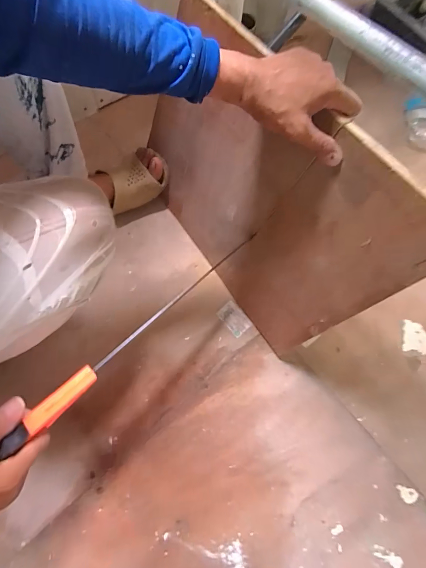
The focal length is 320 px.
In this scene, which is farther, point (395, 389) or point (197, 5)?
point (395, 389)

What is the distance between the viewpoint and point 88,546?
543 millimetres

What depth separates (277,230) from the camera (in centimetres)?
47.3

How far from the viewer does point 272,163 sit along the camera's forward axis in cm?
41.9

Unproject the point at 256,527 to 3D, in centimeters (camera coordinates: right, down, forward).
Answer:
(6.0, 36.8, 57.1)

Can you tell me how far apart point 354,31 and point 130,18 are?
218mm

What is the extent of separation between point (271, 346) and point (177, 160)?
15.48 inches

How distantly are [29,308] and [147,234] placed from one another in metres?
0.372

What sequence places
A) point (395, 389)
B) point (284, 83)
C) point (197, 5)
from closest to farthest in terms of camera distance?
point (284, 83)
point (197, 5)
point (395, 389)

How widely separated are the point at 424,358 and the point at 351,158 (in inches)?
18.20

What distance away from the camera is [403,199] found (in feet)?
1.080

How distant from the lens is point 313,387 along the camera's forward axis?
2.024 ft

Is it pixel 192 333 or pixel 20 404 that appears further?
pixel 192 333

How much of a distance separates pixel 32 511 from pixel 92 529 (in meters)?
0.101

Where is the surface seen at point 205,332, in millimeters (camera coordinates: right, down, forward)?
(-20, 84, 625)

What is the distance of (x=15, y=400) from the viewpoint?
352 mm

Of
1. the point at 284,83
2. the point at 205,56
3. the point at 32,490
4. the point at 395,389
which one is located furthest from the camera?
the point at 395,389

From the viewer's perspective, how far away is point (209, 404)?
60.1 cm

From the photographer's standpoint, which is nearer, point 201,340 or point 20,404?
point 20,404

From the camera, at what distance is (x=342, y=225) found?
39.2 cm

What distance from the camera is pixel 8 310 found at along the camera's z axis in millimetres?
303

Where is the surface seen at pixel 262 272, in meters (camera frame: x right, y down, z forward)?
(0.078, -0.026, 0.529)

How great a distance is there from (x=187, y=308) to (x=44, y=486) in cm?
36.8
